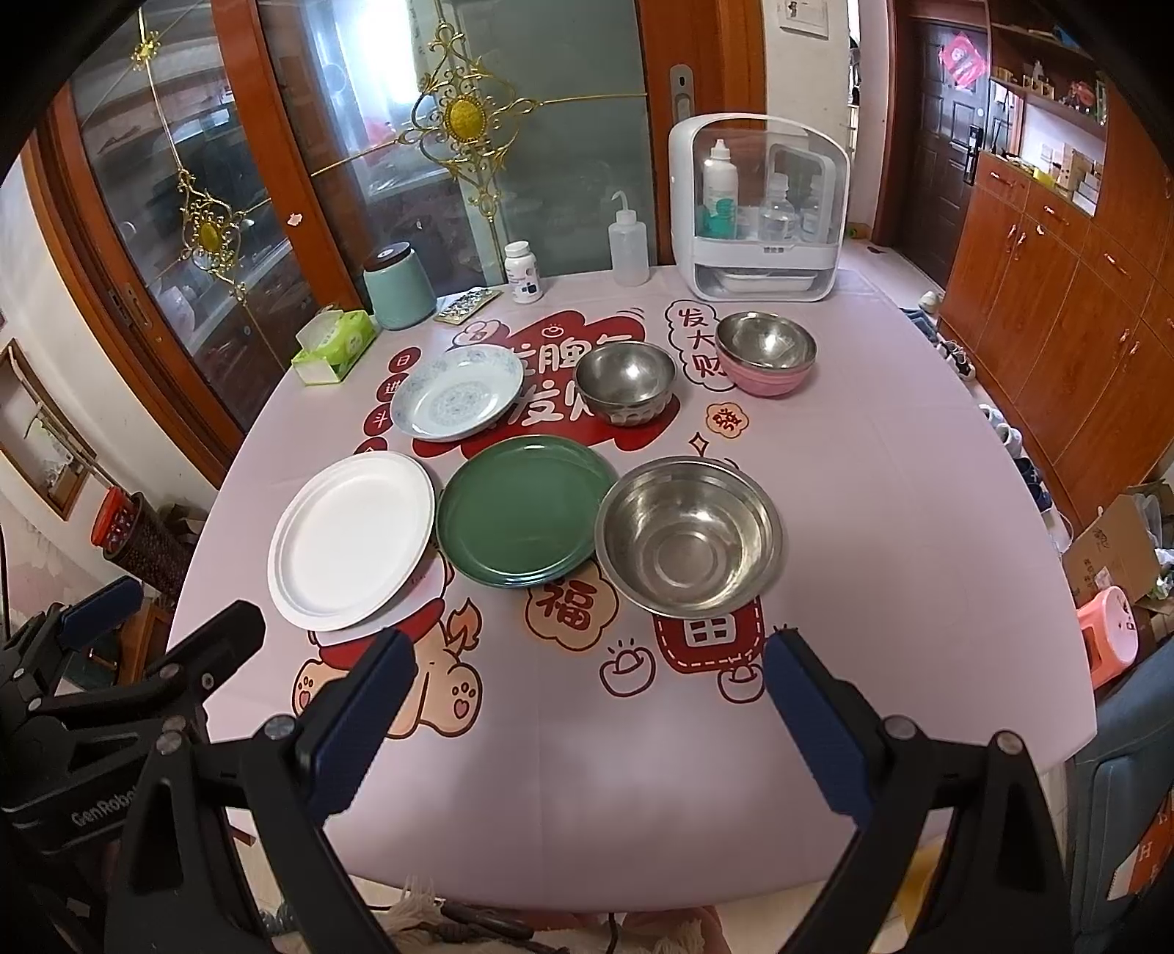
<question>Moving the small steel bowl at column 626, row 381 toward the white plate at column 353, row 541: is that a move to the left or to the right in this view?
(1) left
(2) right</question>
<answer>(1)</answer>
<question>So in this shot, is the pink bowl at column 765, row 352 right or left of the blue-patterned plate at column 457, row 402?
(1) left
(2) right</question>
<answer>(2)</answer>
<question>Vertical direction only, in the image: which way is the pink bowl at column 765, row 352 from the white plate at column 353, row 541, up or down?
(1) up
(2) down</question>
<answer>(1)</answer>
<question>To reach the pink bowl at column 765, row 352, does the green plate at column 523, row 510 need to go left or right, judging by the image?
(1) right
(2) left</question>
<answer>(1)</answer>
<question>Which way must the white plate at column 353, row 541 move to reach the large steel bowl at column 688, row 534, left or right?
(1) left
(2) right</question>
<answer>(2)</answer>
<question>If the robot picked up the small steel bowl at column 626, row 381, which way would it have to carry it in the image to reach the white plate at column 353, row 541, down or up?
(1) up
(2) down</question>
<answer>(2)</answer>
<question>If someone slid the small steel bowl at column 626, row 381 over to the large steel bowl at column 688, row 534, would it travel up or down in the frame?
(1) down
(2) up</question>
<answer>(1)</answer>
